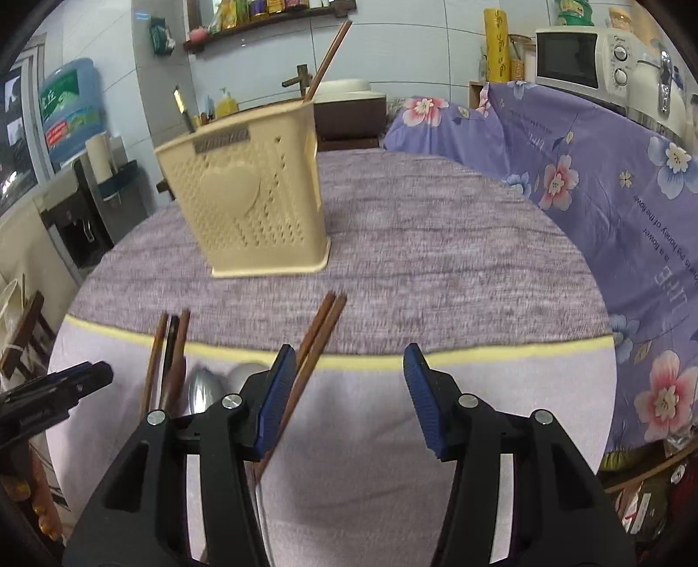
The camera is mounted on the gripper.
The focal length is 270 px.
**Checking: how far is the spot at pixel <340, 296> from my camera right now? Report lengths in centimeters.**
22.4

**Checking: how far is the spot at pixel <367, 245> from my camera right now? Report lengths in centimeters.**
28.4

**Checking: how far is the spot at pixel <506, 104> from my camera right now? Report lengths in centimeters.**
67.4

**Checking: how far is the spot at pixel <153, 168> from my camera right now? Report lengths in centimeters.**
74.9

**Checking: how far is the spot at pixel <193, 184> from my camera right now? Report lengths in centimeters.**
19.4

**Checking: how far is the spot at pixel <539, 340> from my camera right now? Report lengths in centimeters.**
16.8

